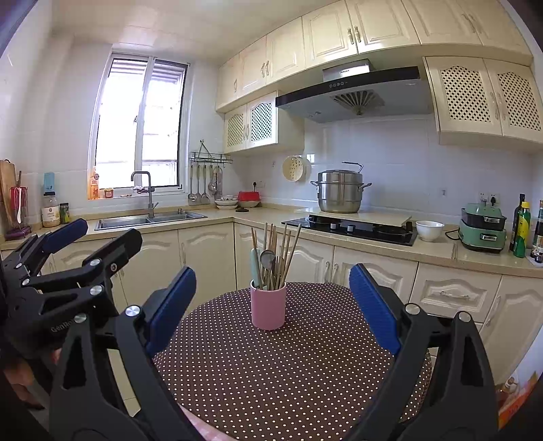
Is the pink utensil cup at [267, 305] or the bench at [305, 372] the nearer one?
the bench
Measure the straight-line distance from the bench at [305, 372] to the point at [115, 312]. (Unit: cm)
35.9 cm
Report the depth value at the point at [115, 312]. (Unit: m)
0.071 m
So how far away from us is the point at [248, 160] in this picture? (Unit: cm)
222.4 cm
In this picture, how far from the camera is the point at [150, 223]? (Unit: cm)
115.7 cm
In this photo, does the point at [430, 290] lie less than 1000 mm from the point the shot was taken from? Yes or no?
yes
